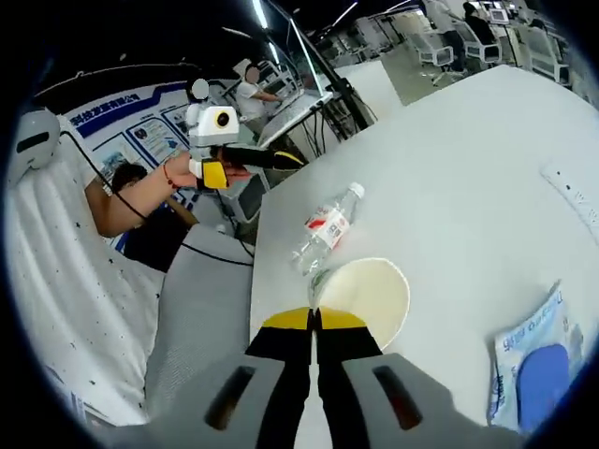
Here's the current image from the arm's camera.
[INFO] the bottle at (331,220) maximum length: 7 in
[INFO] grip width for the bottle at (331,220): 2 in
[INFO] nearest to cam (the white paper cup|the bottle at (331,220)): the white paper cup
